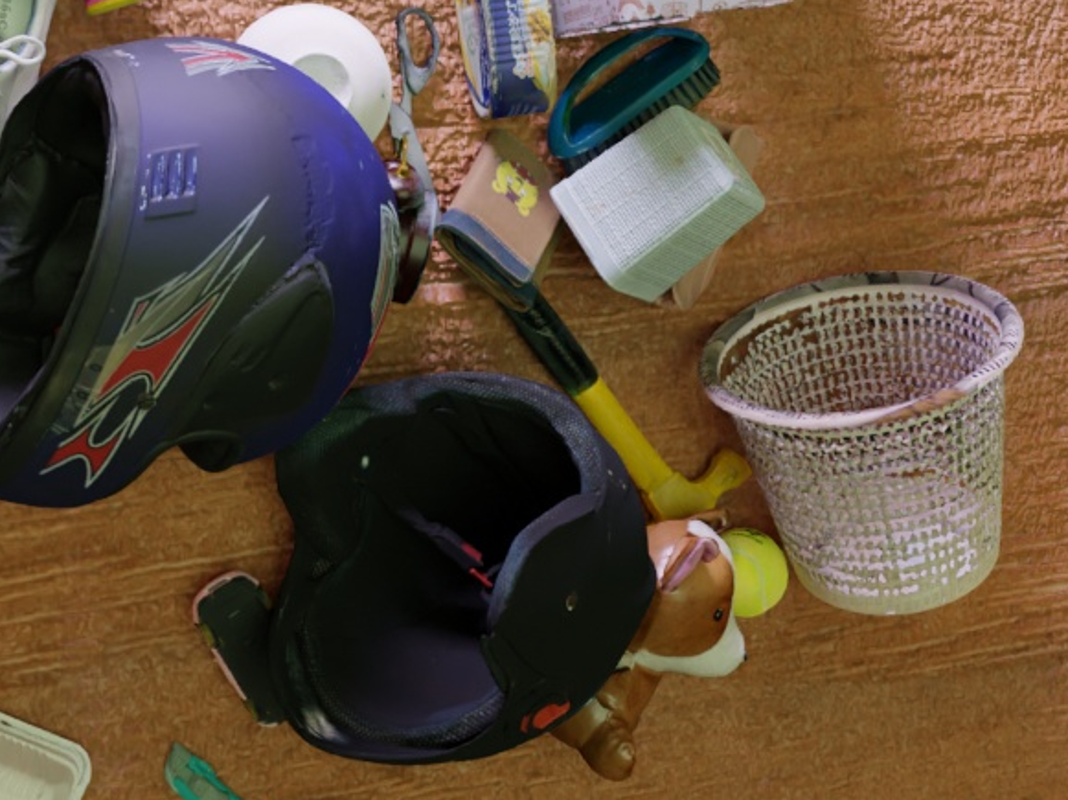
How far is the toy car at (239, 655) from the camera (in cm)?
117.6
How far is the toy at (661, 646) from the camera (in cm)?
120.5
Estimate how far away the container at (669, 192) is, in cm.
118.2
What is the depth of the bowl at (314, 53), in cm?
115.2
